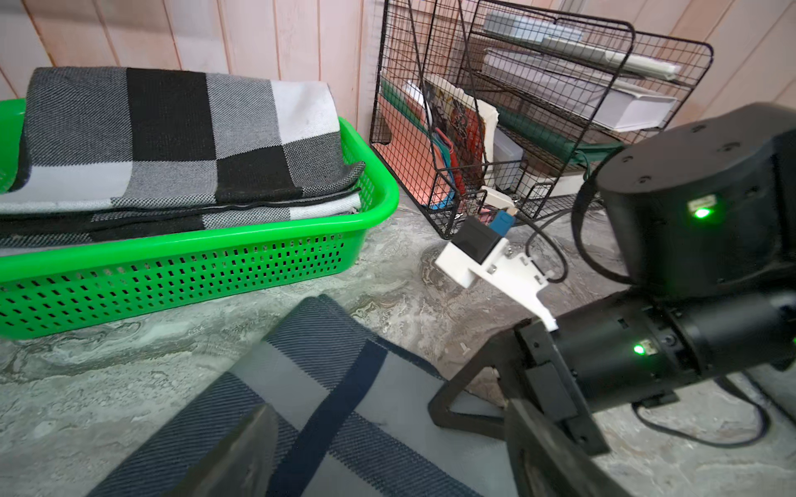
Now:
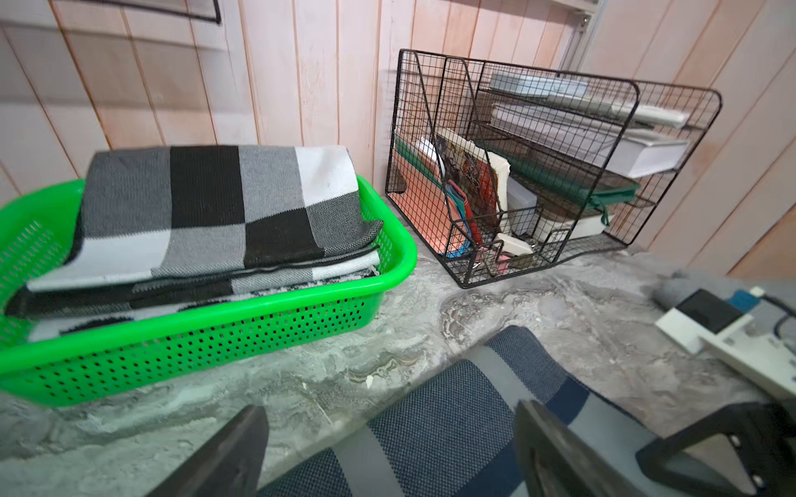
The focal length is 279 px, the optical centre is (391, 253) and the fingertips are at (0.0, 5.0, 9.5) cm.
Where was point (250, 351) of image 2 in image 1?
[225, 289]
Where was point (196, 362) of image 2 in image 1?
[168, 297]
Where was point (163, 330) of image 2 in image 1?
[126, 255]
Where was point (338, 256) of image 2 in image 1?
[317, 197]
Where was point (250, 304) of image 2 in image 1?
[221, 233]
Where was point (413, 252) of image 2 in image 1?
[395, 193]
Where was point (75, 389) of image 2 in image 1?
[34, 320]
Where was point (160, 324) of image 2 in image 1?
[121, 248]
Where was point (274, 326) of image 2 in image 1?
[249, 263]
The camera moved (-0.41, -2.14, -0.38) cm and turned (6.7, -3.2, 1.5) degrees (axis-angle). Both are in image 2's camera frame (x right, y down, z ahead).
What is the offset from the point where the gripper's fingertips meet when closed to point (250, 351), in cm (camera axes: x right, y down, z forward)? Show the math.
Same point in image 1: (225, 289)
Lens distortion: small, but non-square pixels can throw off triangulation
Depth ≈ 26.0 cm
Right of the camera ≈ -13.1 cm
Down from the camera ≈ 8.5 cm
Offset = (right, down, depth) - fingertips = (-13.1, 8.5, 26.0) - (0.0, 5.0, 9.5) = (-13.1, 3.5, 16.5) cm
Between the fingers? no
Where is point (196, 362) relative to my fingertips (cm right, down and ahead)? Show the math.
Same point in image 1: (168, 297)
Lens distortion: small, but non-square pixels can throw off triangulation
Depth ≈ 23.9 cm
Right of the camera ≈ -16.7 cm
Down from the camera ≈ 8.7 cm
Offset = (right, down, depth) - fingertips = (-16.7, 8.7, 23.9) - (0.0, 5.0, 9.5) = (-16.7, 3.7, 14.4) cm
Between the fingers? no
